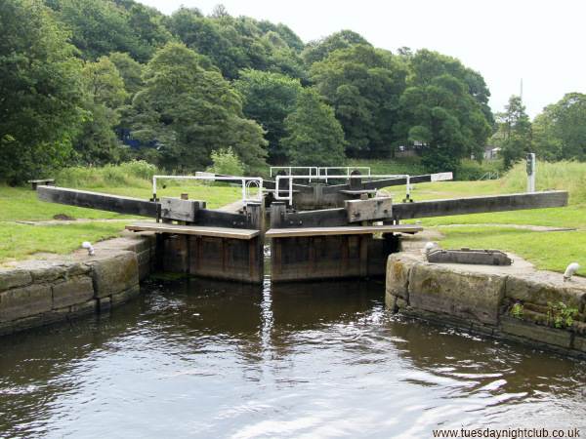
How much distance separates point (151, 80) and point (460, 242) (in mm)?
29315

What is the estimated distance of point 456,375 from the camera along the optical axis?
6180 millimetres

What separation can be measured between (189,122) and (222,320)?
2869cm

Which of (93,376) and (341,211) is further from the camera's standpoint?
(341,211)

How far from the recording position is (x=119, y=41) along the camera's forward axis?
55.9 metres

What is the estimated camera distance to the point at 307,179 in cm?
3100

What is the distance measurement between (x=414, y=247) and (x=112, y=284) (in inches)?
190

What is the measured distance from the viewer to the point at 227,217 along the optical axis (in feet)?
34.3

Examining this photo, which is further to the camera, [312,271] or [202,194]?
[202,194]

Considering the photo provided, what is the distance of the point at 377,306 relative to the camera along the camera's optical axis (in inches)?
353

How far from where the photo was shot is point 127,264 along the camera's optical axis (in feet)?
29.3

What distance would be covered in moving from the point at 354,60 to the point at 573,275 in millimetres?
49053

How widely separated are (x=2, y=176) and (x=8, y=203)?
3248 mm

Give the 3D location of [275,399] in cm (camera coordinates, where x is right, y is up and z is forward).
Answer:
(-17, -175, 564)

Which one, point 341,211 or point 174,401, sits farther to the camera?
point 341,211

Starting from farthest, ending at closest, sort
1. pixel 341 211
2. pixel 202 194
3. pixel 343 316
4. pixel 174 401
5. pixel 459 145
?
pixel 459 145, pixel 202 194, pixel 341 211, pixel 343 316, pixel 174 401

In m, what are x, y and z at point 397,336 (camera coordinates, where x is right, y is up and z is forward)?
(1.33, -1.49, 7.45)

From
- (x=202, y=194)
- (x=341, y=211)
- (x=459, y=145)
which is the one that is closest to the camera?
(x=341, y=211)

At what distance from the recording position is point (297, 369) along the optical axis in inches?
251

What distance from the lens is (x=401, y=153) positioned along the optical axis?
55438 mm

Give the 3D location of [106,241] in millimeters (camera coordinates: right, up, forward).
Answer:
(-3185, -376, 9977)

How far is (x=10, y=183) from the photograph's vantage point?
15.5 metres

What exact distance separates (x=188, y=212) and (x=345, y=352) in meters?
4.81
